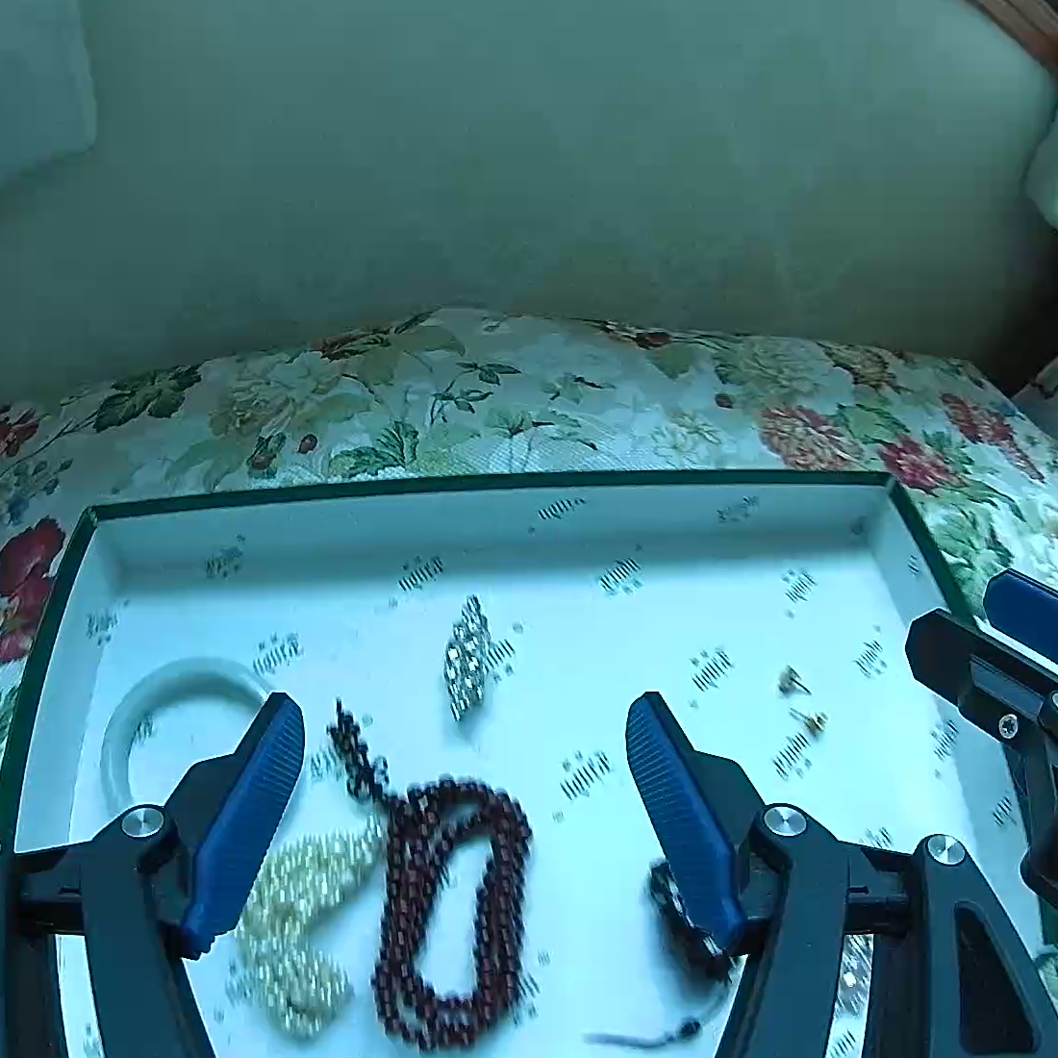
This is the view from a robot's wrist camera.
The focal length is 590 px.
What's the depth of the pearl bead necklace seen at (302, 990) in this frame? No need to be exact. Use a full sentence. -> The estimated depth of the pearl bead necklace seen at (302, 990) from the camera is 5 inches.
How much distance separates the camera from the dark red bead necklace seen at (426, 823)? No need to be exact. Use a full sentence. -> The scene depth at the dark red bead necklace seen at (426, 823) is 6 inches.
